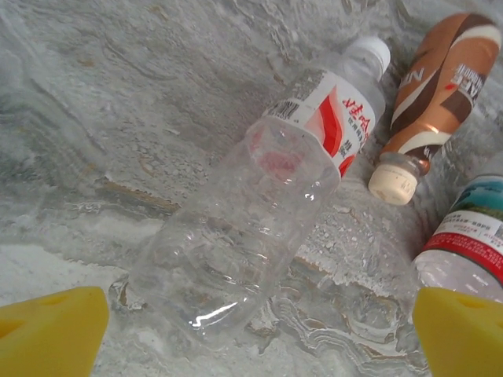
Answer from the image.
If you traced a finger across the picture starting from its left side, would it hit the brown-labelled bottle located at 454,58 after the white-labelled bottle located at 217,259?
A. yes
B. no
A

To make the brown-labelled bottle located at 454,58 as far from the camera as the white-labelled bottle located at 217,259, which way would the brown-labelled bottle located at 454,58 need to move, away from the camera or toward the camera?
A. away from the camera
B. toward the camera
B

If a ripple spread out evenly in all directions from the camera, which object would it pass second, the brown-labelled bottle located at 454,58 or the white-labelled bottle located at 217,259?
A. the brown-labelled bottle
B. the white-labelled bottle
A

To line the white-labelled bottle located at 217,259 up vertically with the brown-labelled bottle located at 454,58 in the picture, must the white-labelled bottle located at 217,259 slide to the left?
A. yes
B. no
B

